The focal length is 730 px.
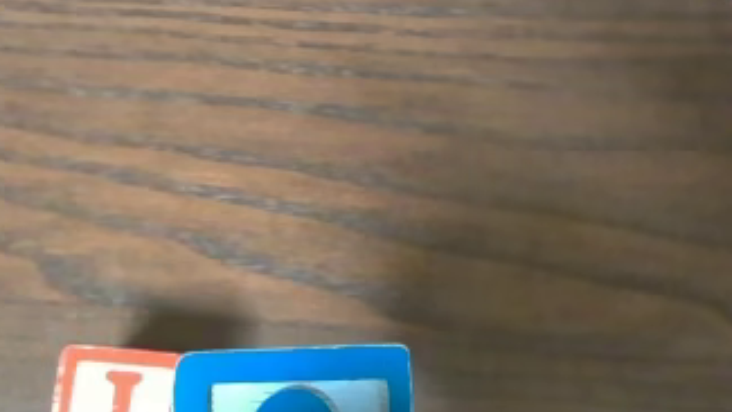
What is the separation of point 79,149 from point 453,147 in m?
0.11

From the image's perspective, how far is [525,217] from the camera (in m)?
0.20

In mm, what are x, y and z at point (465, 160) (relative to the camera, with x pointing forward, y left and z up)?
(201, -26, 12)

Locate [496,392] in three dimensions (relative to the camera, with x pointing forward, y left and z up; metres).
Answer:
(0.182, -0.032, -0.046)

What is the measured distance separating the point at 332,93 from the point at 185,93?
0.140 feet

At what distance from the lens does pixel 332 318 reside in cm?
18.9

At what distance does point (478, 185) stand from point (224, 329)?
0.08 meters

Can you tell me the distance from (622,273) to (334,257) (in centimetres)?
7.3

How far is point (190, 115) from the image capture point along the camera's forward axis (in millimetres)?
209

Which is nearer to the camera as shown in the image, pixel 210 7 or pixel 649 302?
pixel 649 302

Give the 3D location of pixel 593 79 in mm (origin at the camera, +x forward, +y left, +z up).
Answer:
(207, -60, 33)

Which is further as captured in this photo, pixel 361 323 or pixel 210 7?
pixel 210 7

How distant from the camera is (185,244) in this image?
197 millimetres

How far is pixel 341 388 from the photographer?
0.09m

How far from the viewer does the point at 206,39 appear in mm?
216

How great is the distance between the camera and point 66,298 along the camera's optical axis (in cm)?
19.4

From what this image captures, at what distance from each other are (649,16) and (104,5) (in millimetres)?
157

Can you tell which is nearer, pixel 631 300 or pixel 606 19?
pixel 631 300

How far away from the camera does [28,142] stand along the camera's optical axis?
0.21 meters

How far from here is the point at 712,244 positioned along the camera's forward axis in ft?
0.63

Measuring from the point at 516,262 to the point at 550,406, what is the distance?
3.7 cm
